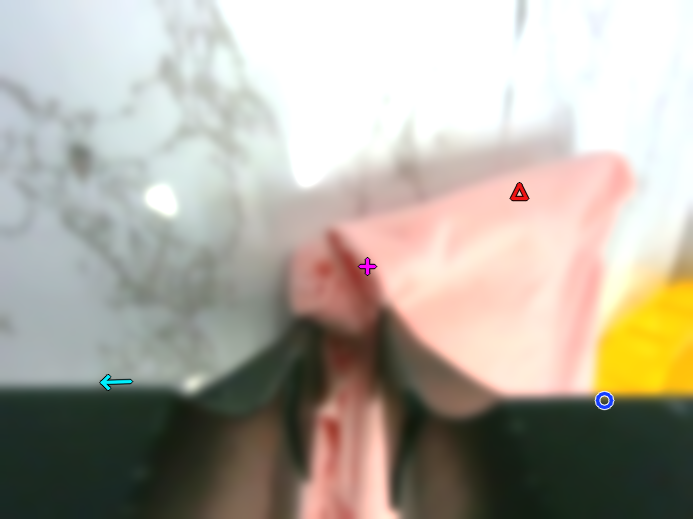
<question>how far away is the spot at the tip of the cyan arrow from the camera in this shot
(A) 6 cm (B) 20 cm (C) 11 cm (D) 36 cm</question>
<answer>(C)</answer>
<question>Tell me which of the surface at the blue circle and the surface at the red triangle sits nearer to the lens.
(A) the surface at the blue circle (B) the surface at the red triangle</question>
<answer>(A)</answer>
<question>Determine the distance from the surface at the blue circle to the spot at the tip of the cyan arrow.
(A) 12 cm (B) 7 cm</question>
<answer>(A)</answer>
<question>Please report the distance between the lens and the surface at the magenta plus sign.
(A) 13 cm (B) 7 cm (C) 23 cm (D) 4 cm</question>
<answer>(A)</answer>
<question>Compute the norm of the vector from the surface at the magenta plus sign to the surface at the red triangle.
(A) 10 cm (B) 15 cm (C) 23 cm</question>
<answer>(A)</answer>
